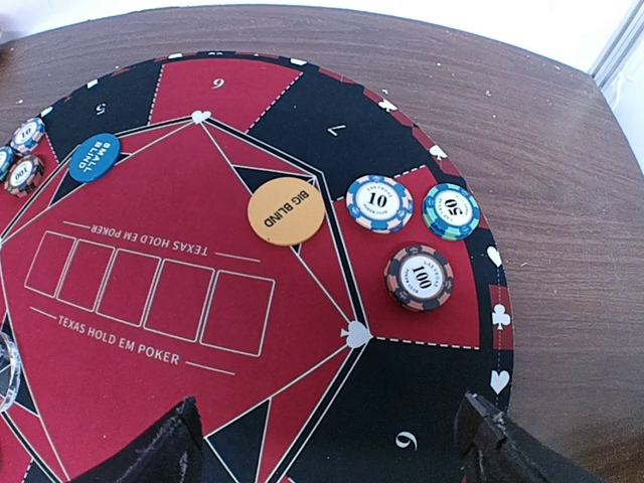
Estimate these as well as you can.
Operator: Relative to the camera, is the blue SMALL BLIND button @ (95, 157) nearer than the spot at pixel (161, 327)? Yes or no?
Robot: no
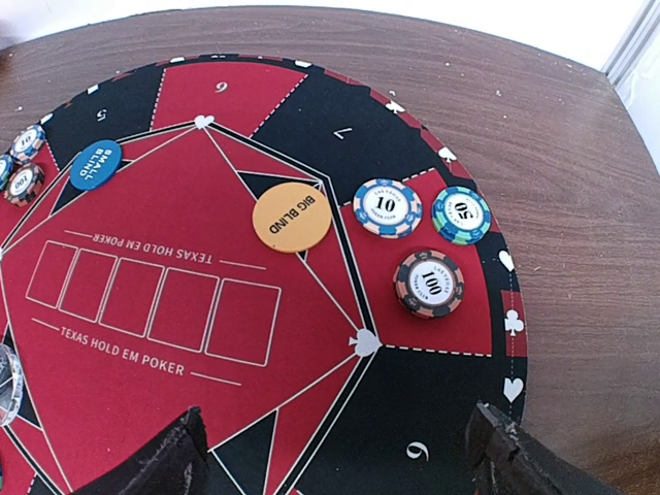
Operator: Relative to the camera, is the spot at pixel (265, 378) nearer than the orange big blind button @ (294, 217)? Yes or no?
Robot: yes
